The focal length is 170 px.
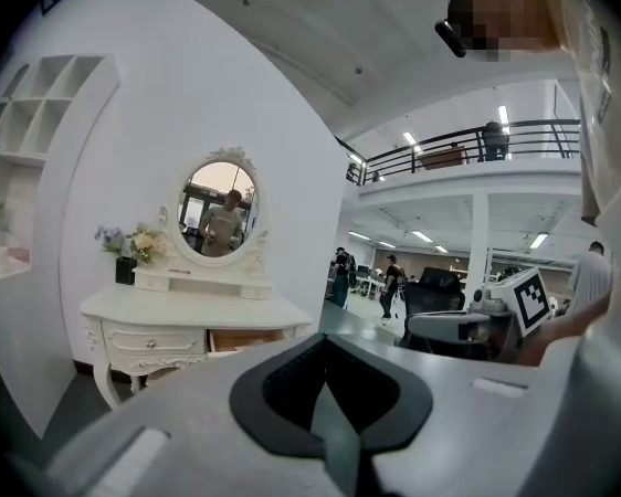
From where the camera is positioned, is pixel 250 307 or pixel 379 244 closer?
pixel 250 307

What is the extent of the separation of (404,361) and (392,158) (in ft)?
14.817

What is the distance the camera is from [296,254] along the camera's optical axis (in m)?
1.248

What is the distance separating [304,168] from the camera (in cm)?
121.9

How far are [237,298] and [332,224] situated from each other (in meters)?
0.953

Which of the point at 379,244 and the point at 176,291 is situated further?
the point at 379,244

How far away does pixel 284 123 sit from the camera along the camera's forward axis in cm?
108.2

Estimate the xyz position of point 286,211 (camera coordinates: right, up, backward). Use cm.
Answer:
(-17.0, 26.3, -117.0)

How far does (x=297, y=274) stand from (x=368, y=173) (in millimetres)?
3680

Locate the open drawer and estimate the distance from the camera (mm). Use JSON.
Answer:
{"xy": [243, 337], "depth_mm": 720}

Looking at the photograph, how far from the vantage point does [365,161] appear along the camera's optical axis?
398.7cm

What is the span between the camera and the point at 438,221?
3667mm

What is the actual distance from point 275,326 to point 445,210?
397.6cm

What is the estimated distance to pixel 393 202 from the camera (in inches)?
128.15

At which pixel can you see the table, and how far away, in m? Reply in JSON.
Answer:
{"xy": [187, 304], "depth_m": 0.648}

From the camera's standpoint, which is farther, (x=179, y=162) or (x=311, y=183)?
(x=311, y=183)

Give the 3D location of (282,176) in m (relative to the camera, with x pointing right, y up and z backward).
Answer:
(-0.202, 0.509, -1.121)

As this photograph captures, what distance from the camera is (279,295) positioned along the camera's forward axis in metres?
1.138

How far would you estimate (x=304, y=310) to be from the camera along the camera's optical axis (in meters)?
1.322
